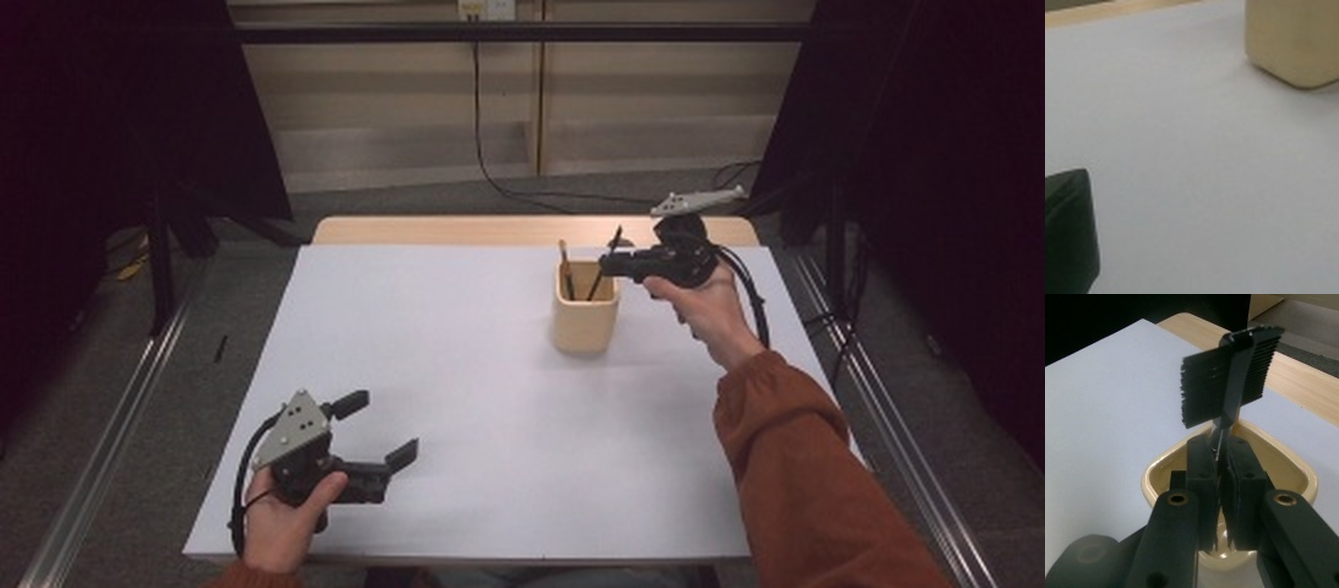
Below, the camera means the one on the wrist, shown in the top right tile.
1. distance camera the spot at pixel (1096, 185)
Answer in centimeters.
26.6 cm
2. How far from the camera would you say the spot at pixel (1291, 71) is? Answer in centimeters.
35.1 cm
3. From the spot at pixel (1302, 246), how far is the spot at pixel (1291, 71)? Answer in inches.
6.5 in
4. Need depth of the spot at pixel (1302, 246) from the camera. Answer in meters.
0.225 m
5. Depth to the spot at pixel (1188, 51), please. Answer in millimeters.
414 mm
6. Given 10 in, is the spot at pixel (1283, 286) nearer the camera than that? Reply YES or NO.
YES
